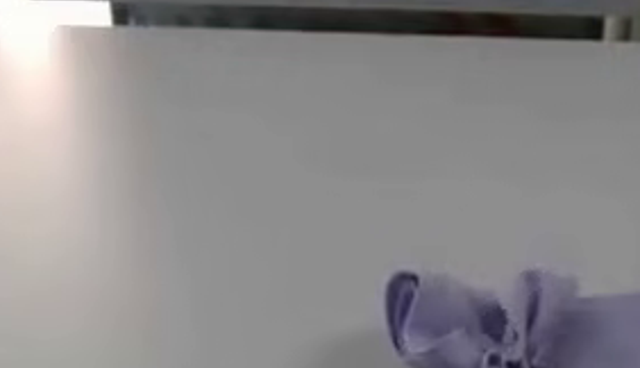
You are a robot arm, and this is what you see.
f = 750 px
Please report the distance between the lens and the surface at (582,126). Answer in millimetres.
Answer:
424 mm
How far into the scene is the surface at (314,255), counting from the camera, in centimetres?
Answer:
32.2 cm
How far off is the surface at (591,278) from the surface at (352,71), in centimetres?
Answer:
26.3 cm
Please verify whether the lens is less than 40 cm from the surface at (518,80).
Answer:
no
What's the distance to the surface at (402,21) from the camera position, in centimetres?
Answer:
130.6 cm
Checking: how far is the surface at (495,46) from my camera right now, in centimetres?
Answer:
54.4 cm
